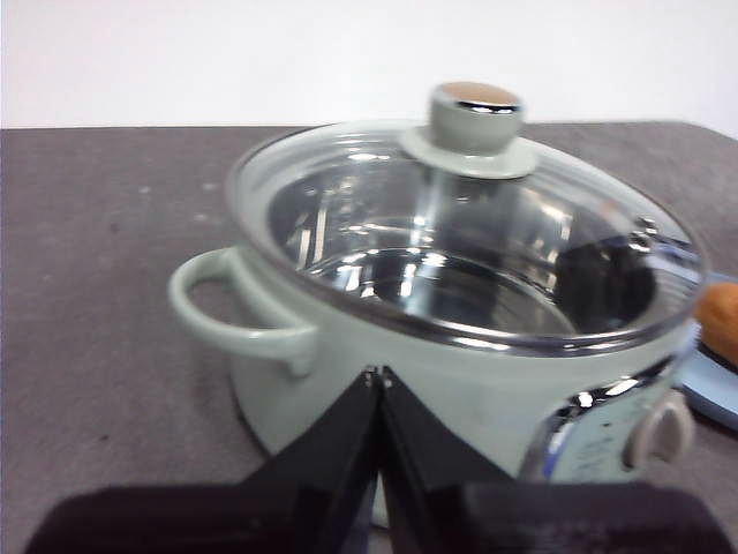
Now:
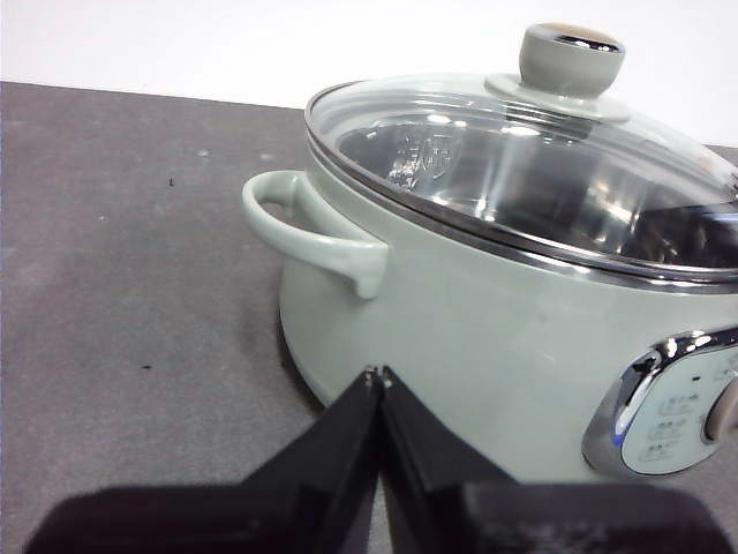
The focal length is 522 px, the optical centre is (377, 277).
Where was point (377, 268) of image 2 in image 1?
[308, 349]
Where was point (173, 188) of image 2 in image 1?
[117, 234]
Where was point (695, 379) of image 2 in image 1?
[606, 425]
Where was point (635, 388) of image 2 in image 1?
[553, 440]
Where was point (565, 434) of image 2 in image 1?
hidden
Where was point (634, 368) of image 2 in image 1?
[549, 421]
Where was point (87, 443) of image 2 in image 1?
hidden
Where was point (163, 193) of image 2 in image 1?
[107, 241]
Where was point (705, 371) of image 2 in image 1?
[614, 416]
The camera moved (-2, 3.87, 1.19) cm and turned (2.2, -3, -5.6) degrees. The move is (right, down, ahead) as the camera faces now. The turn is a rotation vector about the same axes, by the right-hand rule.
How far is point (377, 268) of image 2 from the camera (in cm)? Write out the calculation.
Match in image 1: (308, 349)
Lens distortion: small
Corrected for the turn = (308, 349) rotated by (-2.2, 3, 5.6) degrees = (328, 363)
Parallax in y = 363 - 268 = 95 px
Pixels from centre = 363 - 277 = 86 px
Depth = (focal length · move down - pixels from centre · move ahead) / parallax = (522 · 3.87 - 86 · 1.19) / 95 = (2020.14 - 102.34) / 95 = 1917.8 / 95 = 20.2 cm
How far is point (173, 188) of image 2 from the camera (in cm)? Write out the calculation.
Match in image 1: (117, 234)
Lens distortion: small
Corrected for the turn = (117, 234) rotated by (-2.2, 3, 5.6) degrees = (155, 232)
Parallax in y = 232 - 188 = 44 px
Pixels from centre = 232 - 277 = -45 px
Depth = (focal length · move down - pixels from centre · move ahead) / parallax = (522 · 3.87 - (-45) · 1.19) / 44 = (2020.14 - (-53.55)) / 44 = 2073.69 / 44 = 47.1 cm
